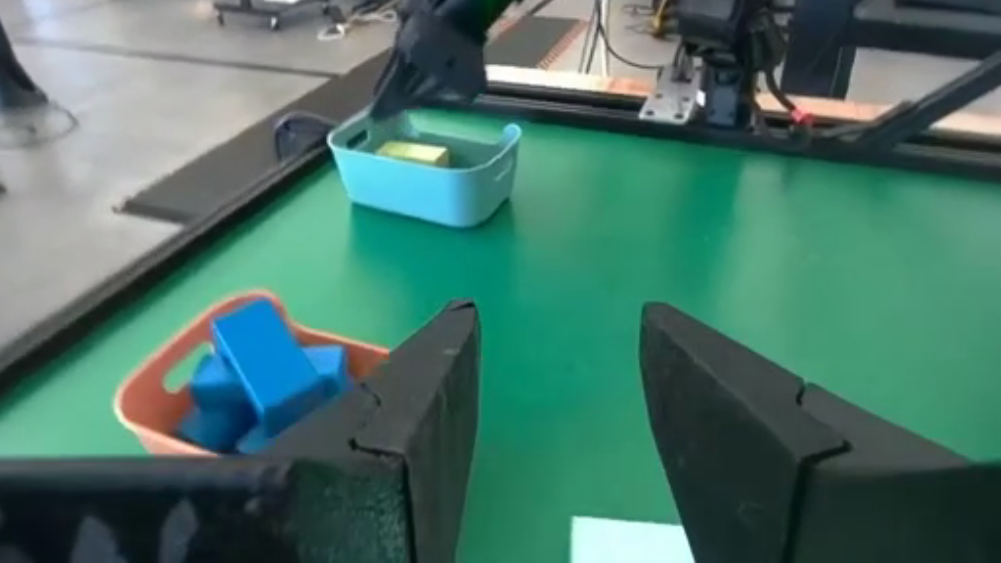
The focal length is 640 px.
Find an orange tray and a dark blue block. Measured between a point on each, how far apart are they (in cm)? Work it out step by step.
Orange tray: at (153, 407), depth ≈ 31.1 cm
Dark blue block: at (217, 389), depth ≈ 31.5 cm
Offset across the image ≈ 3.2 cm
Depth offset = 31.5 − 31.1 = 0.4 cm
Distance = √(offset across the image² + depth offset²) = √(3.2² + 0.4²) = 3.2 cm
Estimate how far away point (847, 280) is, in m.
0.449
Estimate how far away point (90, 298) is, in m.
0.437
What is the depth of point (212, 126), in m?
2.918
